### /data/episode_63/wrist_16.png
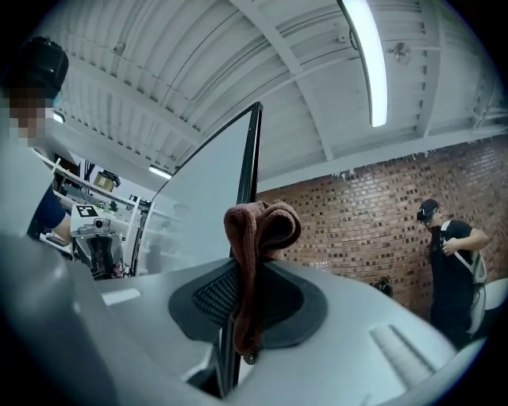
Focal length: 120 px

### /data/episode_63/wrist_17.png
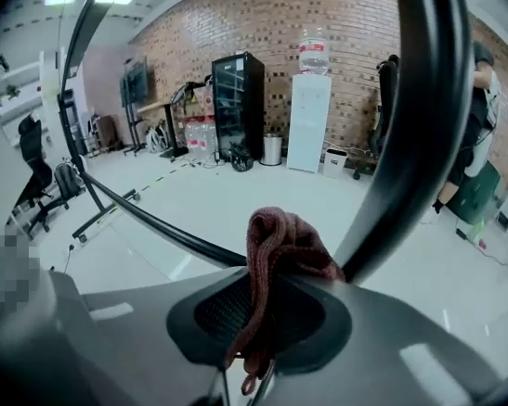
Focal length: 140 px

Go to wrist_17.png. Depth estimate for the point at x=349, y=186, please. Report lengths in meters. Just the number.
0.99
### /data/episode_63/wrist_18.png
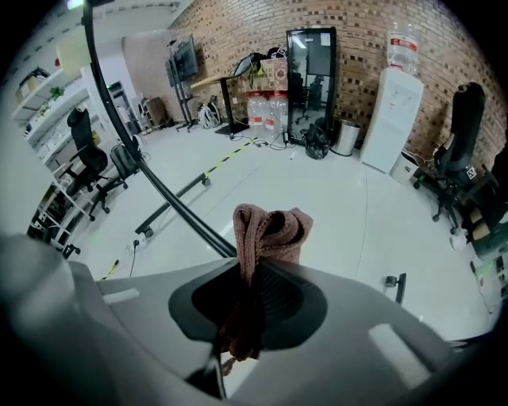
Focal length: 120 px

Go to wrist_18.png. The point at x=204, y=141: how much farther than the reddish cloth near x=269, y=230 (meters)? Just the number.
1.30
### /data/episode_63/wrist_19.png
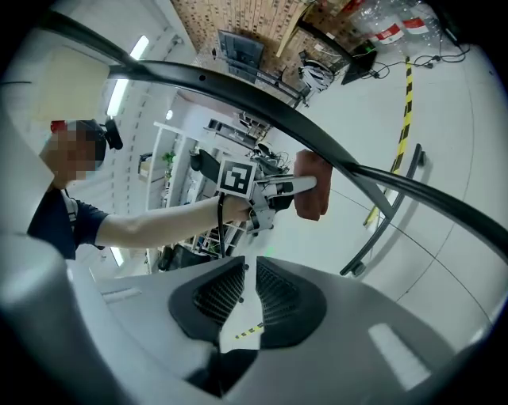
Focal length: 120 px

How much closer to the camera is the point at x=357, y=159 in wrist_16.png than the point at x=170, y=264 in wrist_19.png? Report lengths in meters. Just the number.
0.19
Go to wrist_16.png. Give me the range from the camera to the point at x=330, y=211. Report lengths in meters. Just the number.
1.27
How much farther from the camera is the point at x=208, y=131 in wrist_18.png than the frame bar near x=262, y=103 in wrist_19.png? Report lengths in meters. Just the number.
1.56
